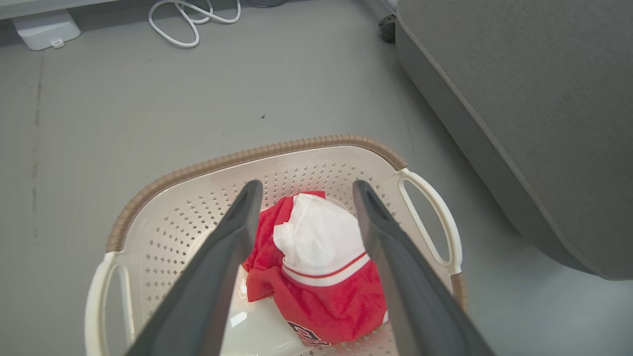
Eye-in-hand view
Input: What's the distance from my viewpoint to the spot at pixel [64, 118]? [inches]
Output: 14.5 inches
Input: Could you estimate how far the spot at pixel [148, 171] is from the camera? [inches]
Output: 14.2 inches
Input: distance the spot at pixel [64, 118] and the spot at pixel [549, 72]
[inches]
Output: 27.2 inches
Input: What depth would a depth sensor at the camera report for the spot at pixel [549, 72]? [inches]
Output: 10.7 inches
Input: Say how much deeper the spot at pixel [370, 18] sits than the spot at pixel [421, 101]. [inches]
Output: 3.8 inches
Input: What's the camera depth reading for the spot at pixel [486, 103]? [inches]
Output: 13.7 inches
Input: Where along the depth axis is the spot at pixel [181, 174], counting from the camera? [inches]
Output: 8.6 inches
